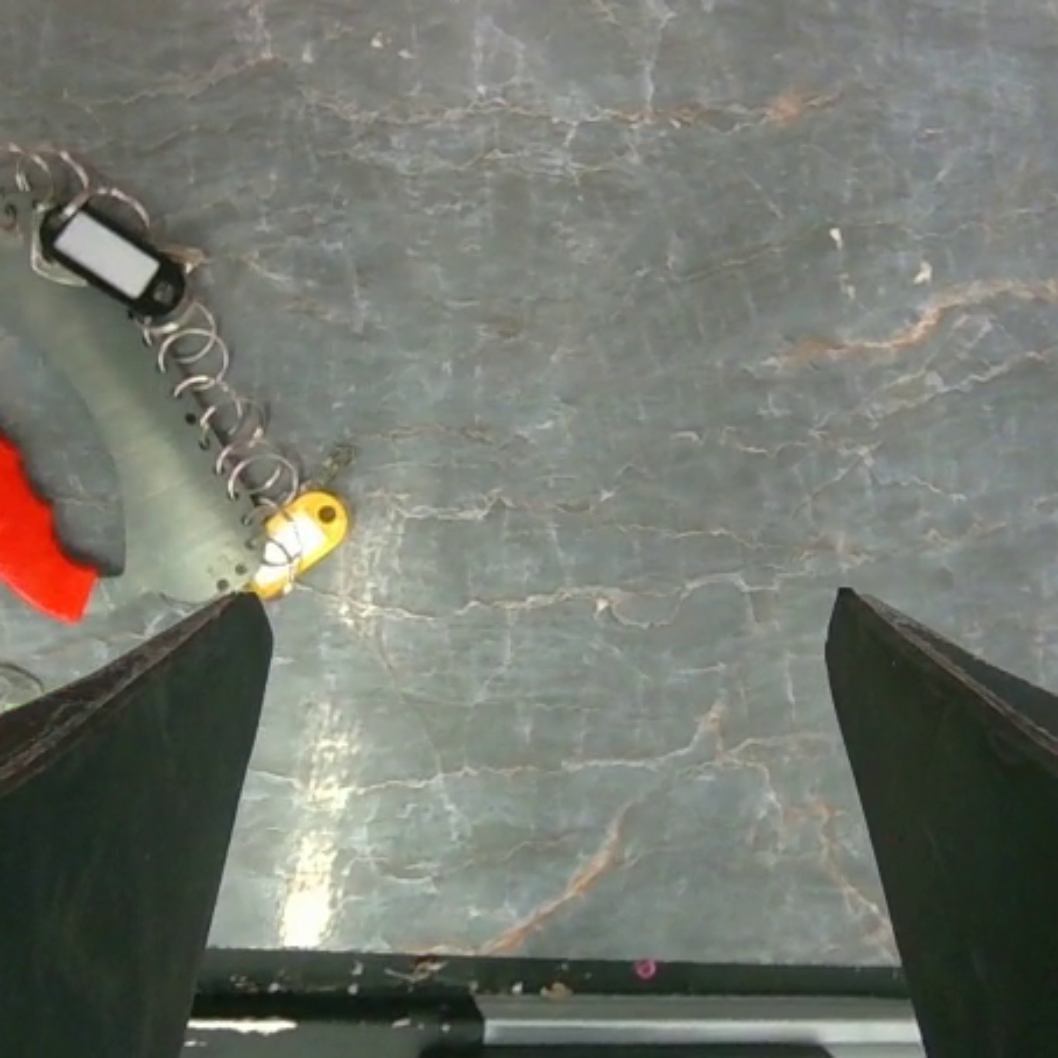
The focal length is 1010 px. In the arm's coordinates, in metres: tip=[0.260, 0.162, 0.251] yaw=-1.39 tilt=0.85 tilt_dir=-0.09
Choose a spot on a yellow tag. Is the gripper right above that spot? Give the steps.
Yellow tag: pixel (306, 527)
Going straight down, the gripper lands at: (368, 505)
Offset right in the image ~ -0.024 m
Offset up in the image ~ -0.007 m
Image right, in the arm's axes = (cos(yaw), sin(yaw)) = (cos(-1.39), sin(-1.39)) = (0.180, -0.984)
Image up, in the arm's axes = (-sin(yaw), cos(yaw)) = (0.984, 0.180)
Move = offset right * image right + offset up * image up = -0.024 * (0.180, -0.984) + (-0.007) * (0.984, 0.180) = (-0.011, 0.022) m
New position = tip + move = (0.260, 0.162) + (-0.011, 0.022) = (0.249, 0.184) m
Length of the move = sqrt((-0.011)**2 + 0.022**2) = 0.025 m
Lined up (within 0.02 m)? 0.025 >= 0.02, so no
